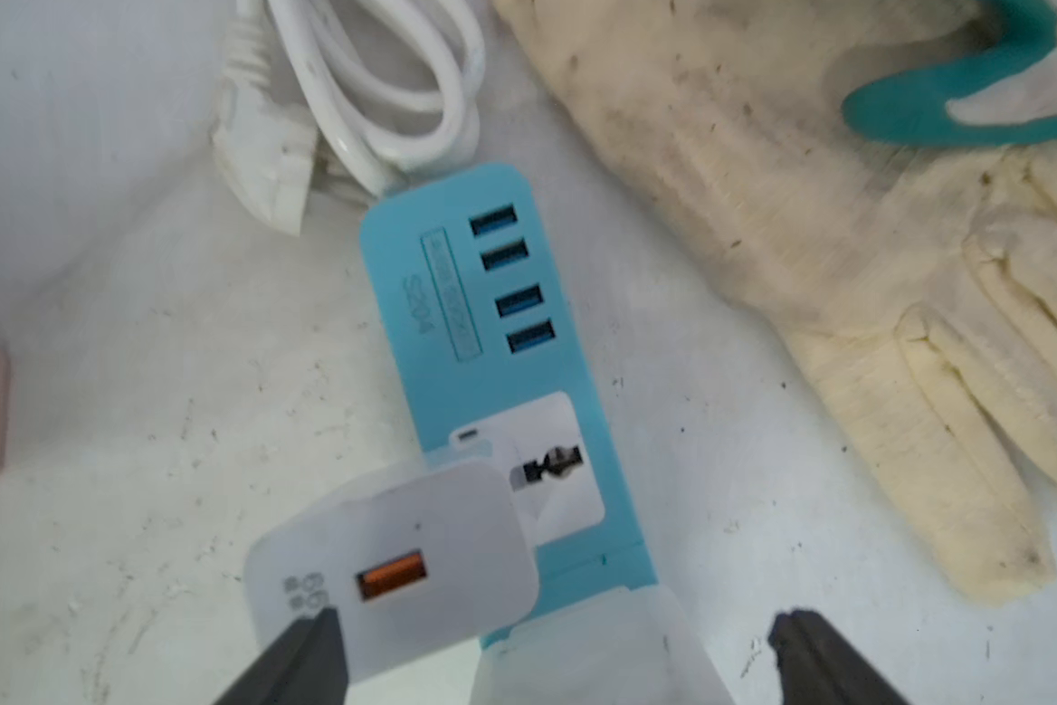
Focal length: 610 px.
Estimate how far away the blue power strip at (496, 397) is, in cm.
16.3
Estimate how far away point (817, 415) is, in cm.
19.5
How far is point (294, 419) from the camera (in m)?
0.192
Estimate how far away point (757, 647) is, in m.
0.188
